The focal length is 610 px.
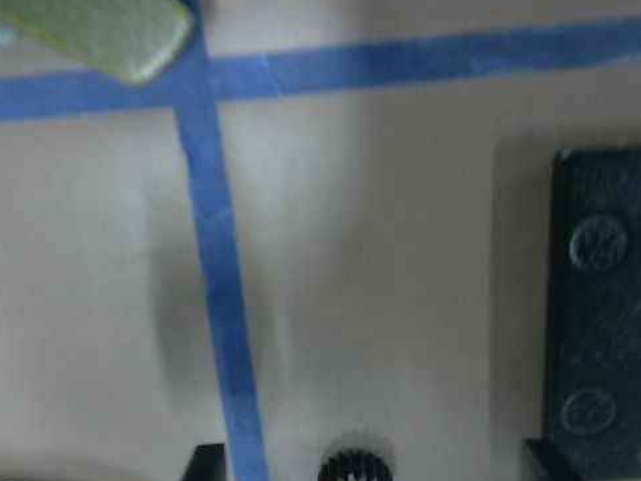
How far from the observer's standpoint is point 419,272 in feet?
0.569

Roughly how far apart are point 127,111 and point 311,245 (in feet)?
0.199

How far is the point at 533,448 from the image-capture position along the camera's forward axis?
0.147 m

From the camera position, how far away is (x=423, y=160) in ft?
0.538

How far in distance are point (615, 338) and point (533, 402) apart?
33mm

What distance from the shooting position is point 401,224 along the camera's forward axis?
169 mm

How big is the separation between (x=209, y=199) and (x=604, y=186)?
10.3 cm

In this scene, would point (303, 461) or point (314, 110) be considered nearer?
point (314, 110)

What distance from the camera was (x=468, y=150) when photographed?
0.534 ft

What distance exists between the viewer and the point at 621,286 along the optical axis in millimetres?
161

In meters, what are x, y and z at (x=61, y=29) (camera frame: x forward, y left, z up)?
(0.137, 0.057, 0.047)

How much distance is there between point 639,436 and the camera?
176 millimetres

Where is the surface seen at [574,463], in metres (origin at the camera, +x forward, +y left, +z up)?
(0.137, -0.057, -0.050)

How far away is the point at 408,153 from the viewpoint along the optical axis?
163mm

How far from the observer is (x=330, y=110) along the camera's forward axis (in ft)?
0.527

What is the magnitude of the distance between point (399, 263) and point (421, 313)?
17 millimetres

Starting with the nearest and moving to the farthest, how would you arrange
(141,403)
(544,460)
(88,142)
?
1. (544,460)
2. (88,142)
3. (141,403)

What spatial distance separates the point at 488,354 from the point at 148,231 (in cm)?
10.4

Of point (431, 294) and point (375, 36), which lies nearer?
point (375, 36)

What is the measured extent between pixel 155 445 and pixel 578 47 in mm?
167

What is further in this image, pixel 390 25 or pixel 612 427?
pixel 612 427

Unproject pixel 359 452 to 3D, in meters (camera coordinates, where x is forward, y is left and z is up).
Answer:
(0.192, -0.012, -0.066)

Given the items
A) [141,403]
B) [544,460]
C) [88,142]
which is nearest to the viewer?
[544,460]
